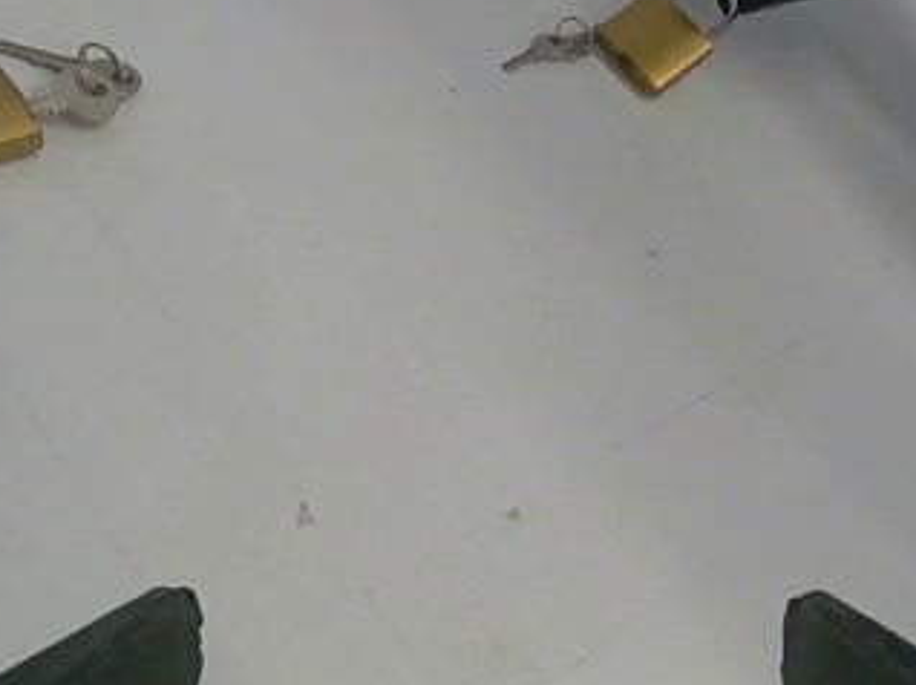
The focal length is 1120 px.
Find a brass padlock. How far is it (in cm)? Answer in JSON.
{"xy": [652, 41], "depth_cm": 45.2}
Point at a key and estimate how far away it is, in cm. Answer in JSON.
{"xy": [568, 41], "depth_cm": 44.7}
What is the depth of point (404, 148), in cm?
38.7
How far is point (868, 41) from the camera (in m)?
0.53
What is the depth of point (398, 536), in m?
0.31
